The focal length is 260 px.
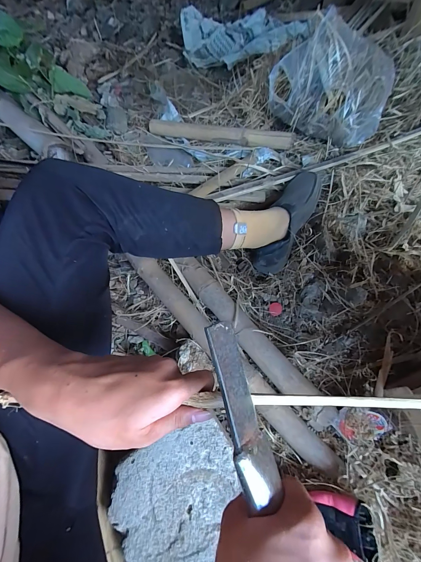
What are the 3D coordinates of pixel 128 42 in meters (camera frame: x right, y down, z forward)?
(-0.352, -1.016, 1.145)

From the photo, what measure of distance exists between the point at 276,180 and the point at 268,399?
0.578 meters

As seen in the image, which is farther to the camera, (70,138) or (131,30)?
(131,30)

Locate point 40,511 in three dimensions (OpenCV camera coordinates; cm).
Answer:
(-17.0, 23.1, 25.1)

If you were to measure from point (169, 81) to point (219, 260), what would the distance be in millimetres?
843

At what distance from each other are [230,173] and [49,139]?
50.2cm

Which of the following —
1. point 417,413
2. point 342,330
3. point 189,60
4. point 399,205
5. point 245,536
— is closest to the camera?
point 245,536

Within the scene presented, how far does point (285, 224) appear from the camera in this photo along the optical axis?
1.881 ft

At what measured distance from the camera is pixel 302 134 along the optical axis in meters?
0.757

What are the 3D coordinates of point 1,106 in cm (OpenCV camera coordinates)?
(-62.7, -52.1, 79.5)

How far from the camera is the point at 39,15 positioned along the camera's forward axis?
131.6cm

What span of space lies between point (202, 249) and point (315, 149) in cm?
48.0

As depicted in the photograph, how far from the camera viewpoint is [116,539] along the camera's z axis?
35.4 centimetres

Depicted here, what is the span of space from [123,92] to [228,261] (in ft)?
2.752

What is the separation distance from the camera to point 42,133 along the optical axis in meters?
0.718

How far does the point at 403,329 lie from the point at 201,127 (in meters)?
0.751

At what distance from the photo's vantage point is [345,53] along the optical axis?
609 millimetres

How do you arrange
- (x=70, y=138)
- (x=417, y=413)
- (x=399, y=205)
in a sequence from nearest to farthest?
1. (x=417, y=413)
2. (x=399, y=205)
3. (x=70, y=138)

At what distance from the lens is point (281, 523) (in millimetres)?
164

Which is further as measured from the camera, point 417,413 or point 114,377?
point 417,413

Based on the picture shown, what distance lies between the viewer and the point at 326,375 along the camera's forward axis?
0.507 metres

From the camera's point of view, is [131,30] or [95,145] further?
[131,30]

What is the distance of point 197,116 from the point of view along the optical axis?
33.77 inches
